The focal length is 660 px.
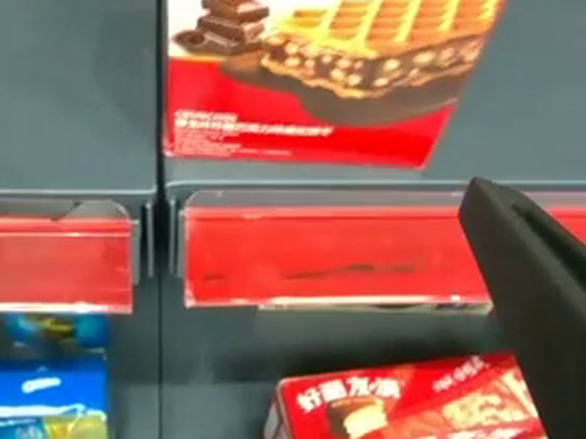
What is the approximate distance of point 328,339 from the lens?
0.663m

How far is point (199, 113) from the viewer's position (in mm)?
224

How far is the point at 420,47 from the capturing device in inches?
8.26

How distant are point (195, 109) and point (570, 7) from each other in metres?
0.203

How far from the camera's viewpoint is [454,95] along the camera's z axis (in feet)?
0.748

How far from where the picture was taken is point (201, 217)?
0.764 feet

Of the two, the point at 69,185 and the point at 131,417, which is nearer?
the point at 69,185

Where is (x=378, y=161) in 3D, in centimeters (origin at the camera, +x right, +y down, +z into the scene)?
(3.0, -2.1, 25.3)

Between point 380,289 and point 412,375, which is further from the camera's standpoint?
point 412,375

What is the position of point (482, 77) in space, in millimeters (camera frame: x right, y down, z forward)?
(77, -60, 294)

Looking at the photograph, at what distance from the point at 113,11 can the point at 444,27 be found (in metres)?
0.158

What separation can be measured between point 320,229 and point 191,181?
0.164 ft

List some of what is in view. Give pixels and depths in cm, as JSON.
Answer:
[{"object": "red box", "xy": [400, 417], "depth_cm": 51.3}, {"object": "blue packet", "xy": [47, 407], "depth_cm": 45.2}]

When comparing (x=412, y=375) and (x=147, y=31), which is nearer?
(x=147, y=31)

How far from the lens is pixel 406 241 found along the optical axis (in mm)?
254

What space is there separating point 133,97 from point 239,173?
5.8cm

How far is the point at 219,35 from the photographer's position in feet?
0.649

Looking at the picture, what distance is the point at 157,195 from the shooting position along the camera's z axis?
23.8 cm
